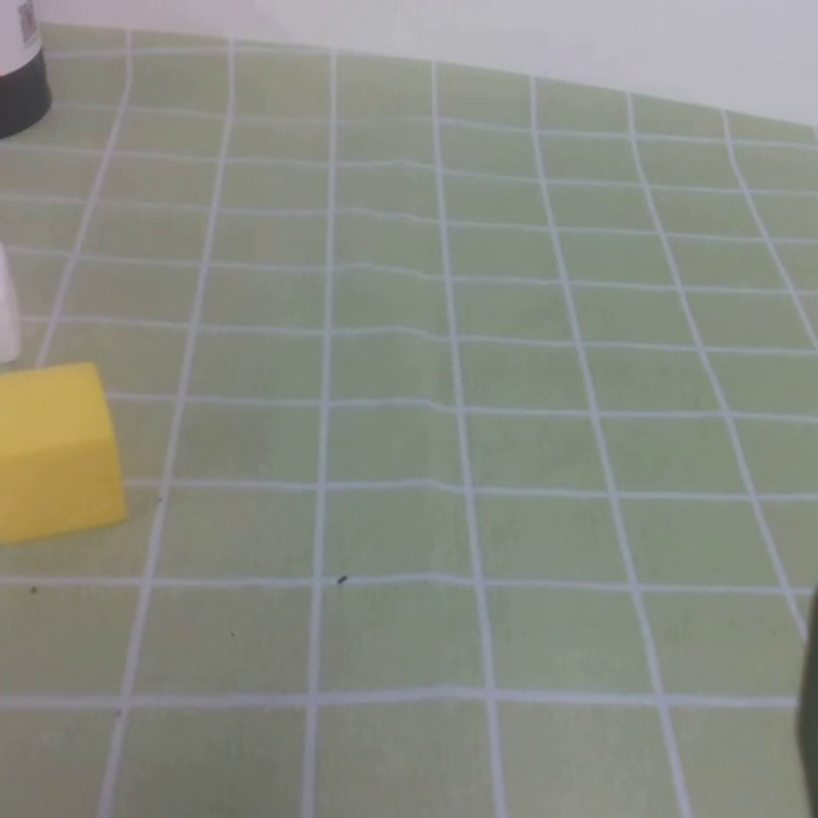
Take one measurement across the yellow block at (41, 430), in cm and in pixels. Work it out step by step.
True span ≈ 4.8 cm
Edges: (32, 370), (59, 533)
Span in pixels = sqrt((59 - 32)^2 + (533 - 370)^2) = 165 px
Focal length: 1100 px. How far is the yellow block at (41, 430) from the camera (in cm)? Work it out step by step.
Distance from the camera = focal length * true span / span in pixels = 1100 * 4.8 / 165 = 32.0 cm
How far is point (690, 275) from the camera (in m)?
0.48
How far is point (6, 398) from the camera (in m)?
0.32
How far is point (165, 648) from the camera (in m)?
0.30
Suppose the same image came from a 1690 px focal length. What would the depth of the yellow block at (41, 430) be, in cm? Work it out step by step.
Distance from the camera = focal length * true span / span in pixels = 1690 * 4.8 / 165 = 49.2 cm
